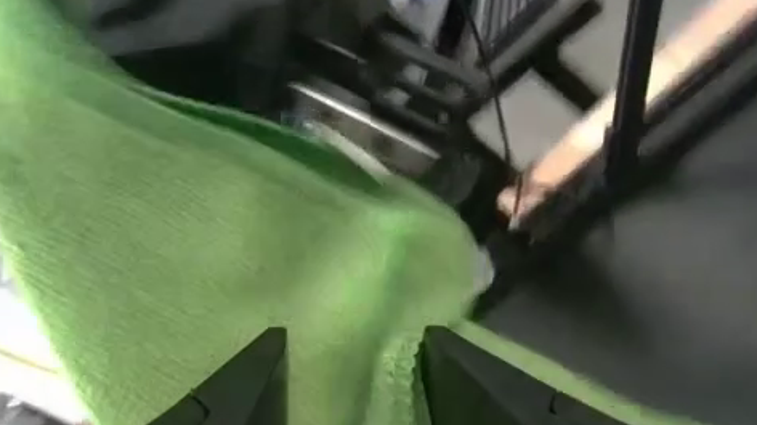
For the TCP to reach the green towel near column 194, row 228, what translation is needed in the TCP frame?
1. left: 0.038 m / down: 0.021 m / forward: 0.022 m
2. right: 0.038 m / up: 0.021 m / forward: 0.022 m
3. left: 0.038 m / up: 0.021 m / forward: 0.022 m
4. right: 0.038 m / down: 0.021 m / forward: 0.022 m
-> 3
